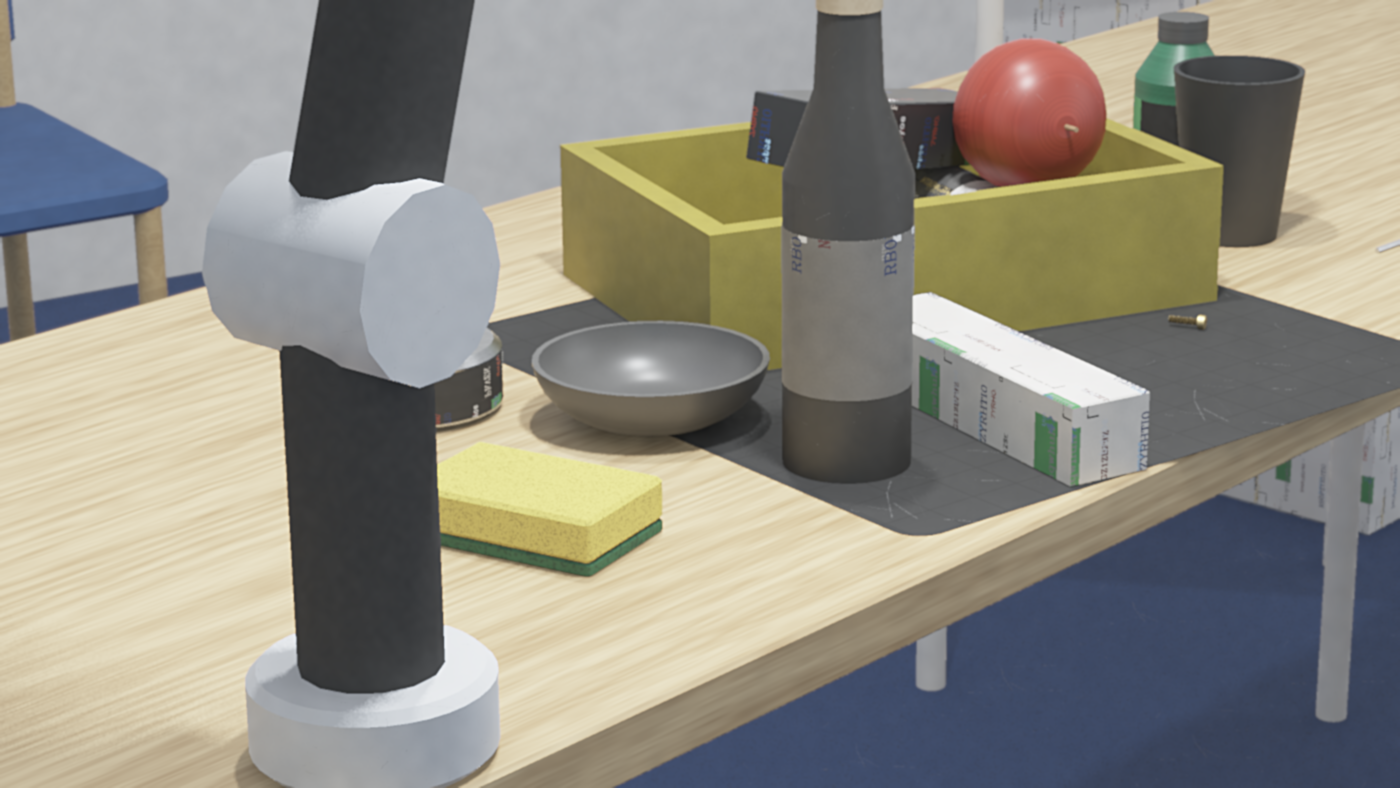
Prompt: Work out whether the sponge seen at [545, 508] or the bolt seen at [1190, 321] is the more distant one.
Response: the bolt

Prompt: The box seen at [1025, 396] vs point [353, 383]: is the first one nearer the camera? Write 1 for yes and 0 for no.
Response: 0

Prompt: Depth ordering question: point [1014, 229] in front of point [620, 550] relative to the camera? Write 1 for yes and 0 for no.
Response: 0

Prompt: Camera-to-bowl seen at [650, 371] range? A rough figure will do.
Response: 1.5m

